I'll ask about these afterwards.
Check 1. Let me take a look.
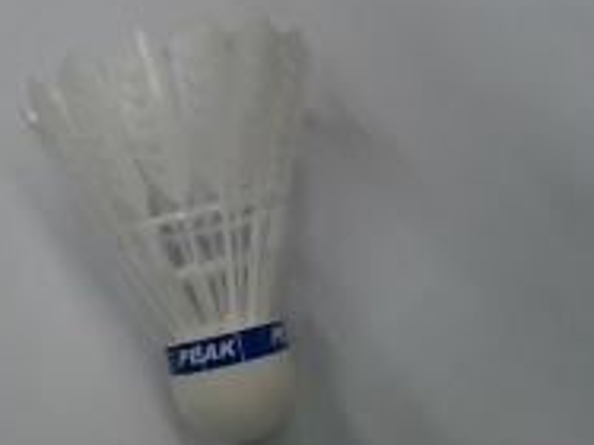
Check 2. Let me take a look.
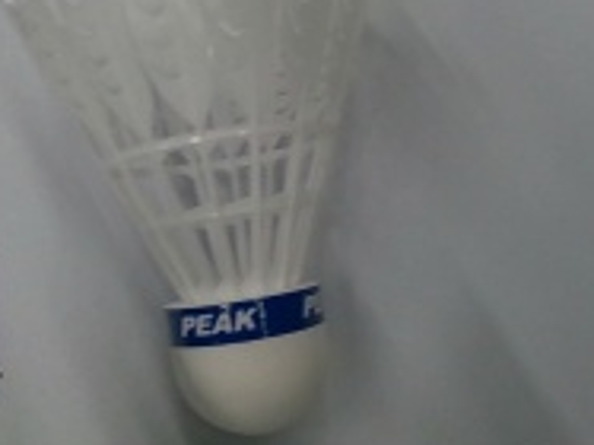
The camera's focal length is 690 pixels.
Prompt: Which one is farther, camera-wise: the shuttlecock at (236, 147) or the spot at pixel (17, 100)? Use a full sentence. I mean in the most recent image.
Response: Of the shuttlecock at (236, 147) and the spot at pixel (17, 100), the more distant from the viewpoint is the spot at pixel (17, 100).

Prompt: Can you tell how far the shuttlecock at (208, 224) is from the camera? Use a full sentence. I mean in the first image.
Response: The picture puts the shuttlecock at (208, 224) at a depth of 132 mm.

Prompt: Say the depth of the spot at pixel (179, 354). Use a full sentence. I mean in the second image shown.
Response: The spot at pixel (179, 354) sits 108 mm from the camera.

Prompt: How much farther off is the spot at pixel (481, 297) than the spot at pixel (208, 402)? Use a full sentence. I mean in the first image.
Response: The front-to-back separation from the spot at pixel (208, 402) back to the spot at pixel (481, 297) is 28 mm.

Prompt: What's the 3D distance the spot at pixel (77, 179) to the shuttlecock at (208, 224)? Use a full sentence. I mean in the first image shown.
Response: The spot at pixel (77, 179) and the shuttlecock at (208, 224) are 28 mm apart.

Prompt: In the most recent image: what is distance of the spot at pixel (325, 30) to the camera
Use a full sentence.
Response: The range from the camera to the spot at pixel (325, 30) is 98 mm.

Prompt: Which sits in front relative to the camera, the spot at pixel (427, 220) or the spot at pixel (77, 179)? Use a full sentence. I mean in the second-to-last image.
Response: Checking the spot at pixel (427, 220) against the spot at pixel (77, 179), the one with less depth is the spot at pixel (77, 179).

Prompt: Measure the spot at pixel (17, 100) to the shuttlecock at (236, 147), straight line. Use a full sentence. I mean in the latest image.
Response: A string stretched from the spot at pixel (17, 100) to the shuttlecock at (236, 147) would measure 67 mm.

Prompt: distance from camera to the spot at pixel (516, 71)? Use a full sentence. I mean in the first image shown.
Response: The camera is separated from the spot at pixel (516, 71) by 186 mm.

